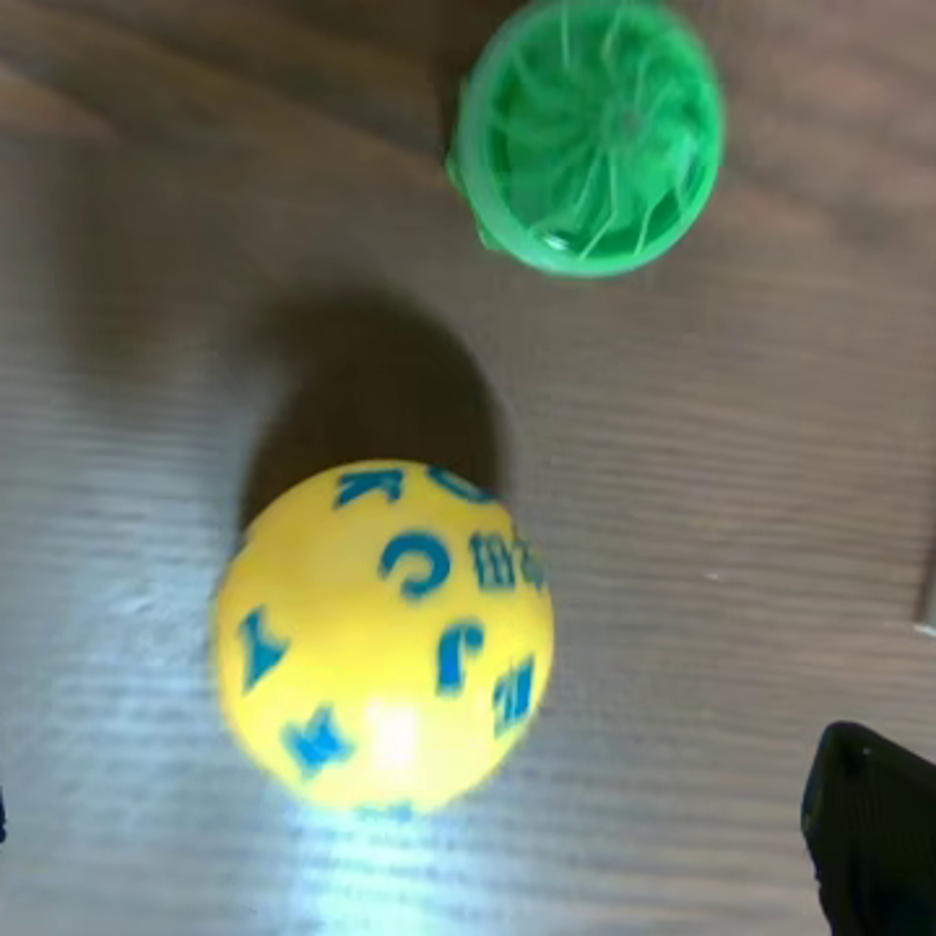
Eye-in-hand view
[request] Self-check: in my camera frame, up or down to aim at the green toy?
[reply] Shift up.
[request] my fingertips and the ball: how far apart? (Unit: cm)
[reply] 3.9 cm in a straight line.
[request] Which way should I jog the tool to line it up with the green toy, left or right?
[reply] Looks like right.
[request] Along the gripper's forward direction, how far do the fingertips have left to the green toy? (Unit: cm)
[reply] 9.6 cm ahead.
